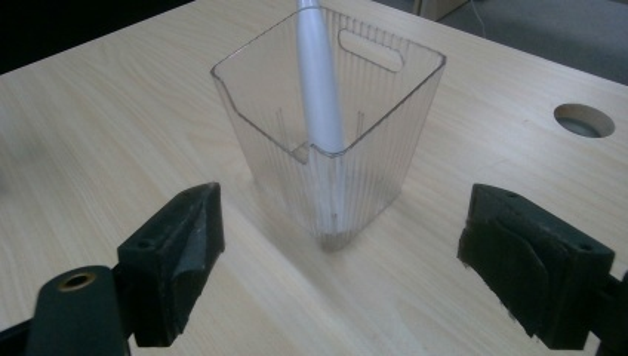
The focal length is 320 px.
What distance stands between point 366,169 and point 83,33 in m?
0.560

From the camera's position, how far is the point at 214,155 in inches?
11.68

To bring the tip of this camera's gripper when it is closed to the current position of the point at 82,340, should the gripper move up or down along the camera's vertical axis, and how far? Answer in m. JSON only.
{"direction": "down", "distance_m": 0.018}

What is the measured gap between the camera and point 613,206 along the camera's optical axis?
0.794 ft

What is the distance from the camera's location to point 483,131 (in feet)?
0.981

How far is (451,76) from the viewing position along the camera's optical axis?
356 millimetres

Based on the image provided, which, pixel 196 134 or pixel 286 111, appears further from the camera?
pixel 196 134

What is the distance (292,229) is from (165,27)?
395 millimetres

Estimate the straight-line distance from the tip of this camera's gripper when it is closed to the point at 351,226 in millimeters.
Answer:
107

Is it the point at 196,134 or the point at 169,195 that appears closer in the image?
the point at 169,195

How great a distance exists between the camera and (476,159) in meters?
0.278

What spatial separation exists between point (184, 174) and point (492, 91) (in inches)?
12.55

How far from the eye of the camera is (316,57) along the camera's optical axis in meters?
0.207

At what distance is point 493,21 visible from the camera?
1.670 m

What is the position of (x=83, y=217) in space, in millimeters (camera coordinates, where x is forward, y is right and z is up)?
(260, -187, -32)

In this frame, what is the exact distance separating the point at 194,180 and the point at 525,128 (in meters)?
0.305

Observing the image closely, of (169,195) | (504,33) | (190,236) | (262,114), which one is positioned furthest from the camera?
(504,33)

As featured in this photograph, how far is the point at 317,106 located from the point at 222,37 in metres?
0.300

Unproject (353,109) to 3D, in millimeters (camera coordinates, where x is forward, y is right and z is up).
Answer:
(248, 31, 53)

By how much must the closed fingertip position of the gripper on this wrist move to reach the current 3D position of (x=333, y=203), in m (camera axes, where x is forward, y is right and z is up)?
(0.066, 0.003, -0.008)

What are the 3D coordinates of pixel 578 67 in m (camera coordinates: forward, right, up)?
(1.389, 1.152, 0.479)

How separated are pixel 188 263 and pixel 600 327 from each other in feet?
0.287

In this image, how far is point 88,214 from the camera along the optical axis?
0.262 meters

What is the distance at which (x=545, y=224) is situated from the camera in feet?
0.234

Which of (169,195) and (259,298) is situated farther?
(169,195)

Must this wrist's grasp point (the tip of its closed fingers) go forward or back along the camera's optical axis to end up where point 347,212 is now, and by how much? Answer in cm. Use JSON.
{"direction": "forward", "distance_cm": 8.3}

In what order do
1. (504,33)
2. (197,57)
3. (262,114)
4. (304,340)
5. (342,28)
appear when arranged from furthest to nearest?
(504,33), (197,57), (262,114), (342,28), (304,340)
